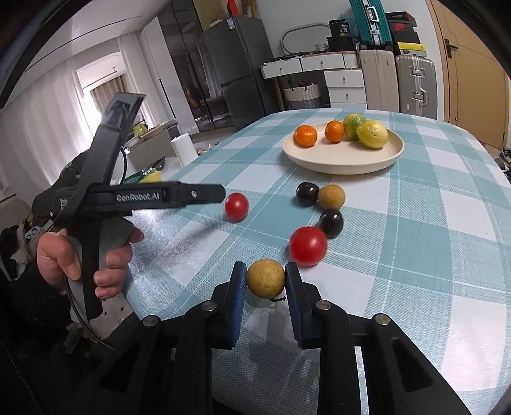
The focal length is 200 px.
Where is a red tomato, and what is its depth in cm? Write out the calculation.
Position in the image: (307, 242)
Edges: (308, 226), (308, 265)
Size in pixels = 265 - 226 = 39 px
Actual size ≈ 2.8 cm
Depth = focal length * actual size / size in pixels = 200 * 2.8 / 39 = 14.4 cm
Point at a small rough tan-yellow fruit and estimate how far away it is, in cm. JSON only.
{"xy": [265, 274], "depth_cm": 10.7}
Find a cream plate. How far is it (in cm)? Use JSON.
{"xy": [345, 157], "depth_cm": 24.8}
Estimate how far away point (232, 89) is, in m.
1.702
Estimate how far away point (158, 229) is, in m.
0.240
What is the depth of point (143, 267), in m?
0.190
